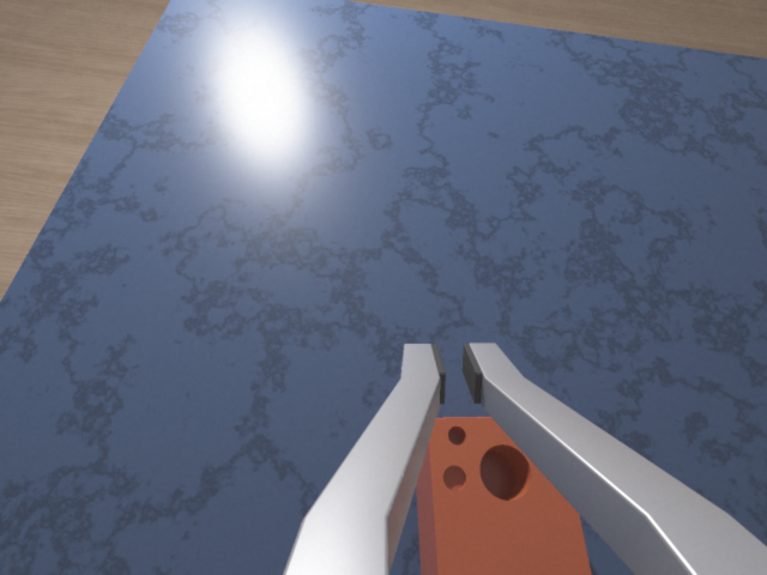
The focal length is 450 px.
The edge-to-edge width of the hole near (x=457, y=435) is 0.4 inches.
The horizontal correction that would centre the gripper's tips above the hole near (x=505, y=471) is 2.6 inches.
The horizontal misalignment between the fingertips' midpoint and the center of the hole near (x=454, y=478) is 1.5 inches.
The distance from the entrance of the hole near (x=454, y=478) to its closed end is 0.2 inches.
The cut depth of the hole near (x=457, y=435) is 0.4 inches.
